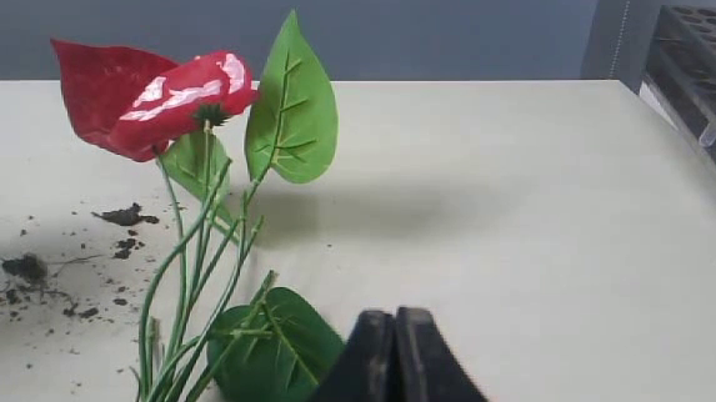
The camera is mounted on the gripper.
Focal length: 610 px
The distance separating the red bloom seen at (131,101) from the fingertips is 394 mm.
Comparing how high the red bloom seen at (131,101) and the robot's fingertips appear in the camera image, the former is higher.
